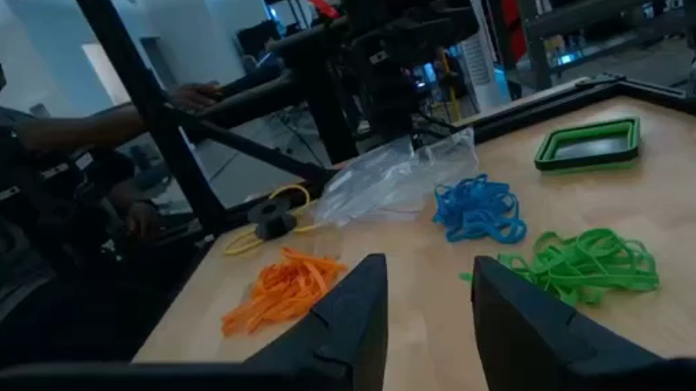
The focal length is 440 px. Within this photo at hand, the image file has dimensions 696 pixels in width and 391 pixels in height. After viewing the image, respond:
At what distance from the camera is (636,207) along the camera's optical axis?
1.277 ft

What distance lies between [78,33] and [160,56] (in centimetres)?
101.4

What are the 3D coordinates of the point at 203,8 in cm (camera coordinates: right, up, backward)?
(-146.6, 190.5, -466.4)

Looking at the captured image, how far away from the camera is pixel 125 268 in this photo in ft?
2.711

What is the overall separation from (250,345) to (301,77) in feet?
2.794

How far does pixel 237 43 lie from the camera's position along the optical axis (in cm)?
473.0

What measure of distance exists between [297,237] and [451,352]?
339mm

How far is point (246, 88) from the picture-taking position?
1.240m

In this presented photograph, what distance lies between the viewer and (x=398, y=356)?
1.111 ft

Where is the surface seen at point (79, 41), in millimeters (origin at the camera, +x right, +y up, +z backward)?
(-2852, 1645, -4974)

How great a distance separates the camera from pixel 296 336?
0.067 m

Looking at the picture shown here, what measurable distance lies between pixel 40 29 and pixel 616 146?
18.389 feet

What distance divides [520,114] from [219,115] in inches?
29.28

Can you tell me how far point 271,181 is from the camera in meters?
0.932

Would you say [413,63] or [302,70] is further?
[302,70]

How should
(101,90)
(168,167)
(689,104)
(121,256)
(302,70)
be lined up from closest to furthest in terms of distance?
(689,104)
(168,167)
(121,256)
(302,70)
(101,90)

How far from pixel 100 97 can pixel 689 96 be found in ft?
18.324

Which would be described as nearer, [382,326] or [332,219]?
[382,326]

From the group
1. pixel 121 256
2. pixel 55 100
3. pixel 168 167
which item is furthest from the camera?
pixel 55 100

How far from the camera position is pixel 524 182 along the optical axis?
517 millimetres

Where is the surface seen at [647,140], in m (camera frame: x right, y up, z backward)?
(0.353, 0.065, -0.495)

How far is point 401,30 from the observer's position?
1.703 ft

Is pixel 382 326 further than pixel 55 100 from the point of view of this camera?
No
